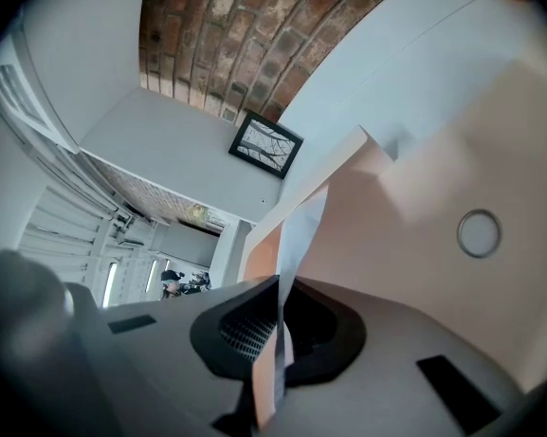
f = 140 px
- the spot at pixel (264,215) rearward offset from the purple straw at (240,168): no purple straw visible
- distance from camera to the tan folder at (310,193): 11.8 centimetres
